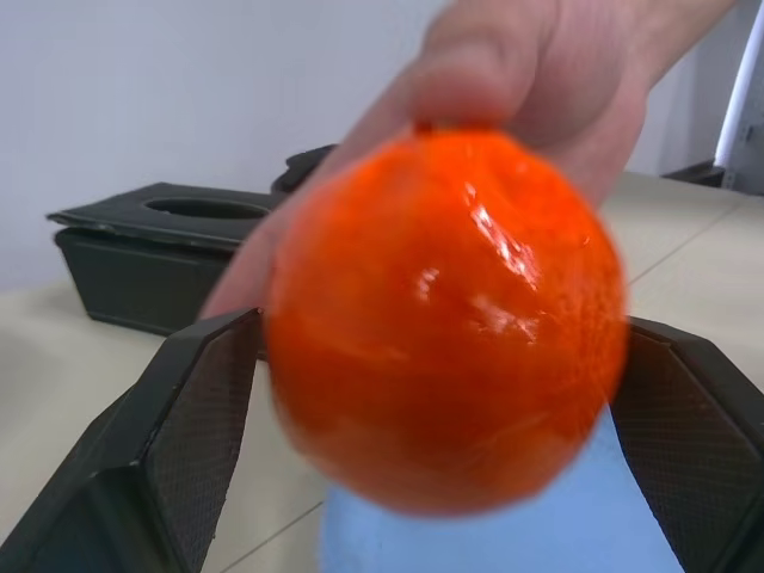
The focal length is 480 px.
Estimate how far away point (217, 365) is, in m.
0.08
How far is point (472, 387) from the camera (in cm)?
6.9
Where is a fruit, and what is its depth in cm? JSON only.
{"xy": [447, 331], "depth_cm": 6.8}
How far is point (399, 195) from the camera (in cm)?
7.2
